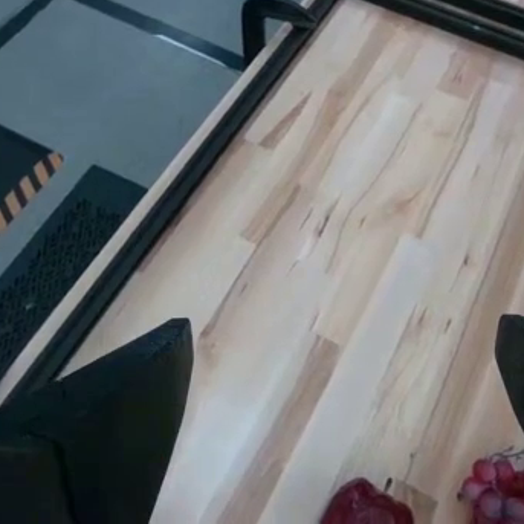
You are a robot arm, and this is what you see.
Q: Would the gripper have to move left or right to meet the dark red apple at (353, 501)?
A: Right.
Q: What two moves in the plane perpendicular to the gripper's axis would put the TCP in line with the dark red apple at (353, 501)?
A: Right by 3.1cm, down by 25.9cm.
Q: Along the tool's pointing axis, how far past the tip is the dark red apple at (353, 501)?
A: Approximately 20.0cm.
